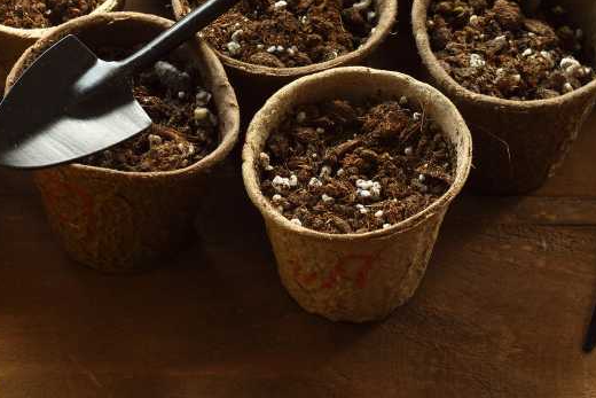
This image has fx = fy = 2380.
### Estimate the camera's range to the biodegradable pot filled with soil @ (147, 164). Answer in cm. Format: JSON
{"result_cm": 83.5}

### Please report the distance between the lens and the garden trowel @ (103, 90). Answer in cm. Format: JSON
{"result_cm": 84.0}

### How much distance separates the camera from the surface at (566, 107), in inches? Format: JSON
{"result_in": 33.4}

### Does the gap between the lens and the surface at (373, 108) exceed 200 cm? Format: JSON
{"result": false}

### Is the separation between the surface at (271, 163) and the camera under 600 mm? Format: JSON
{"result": false}

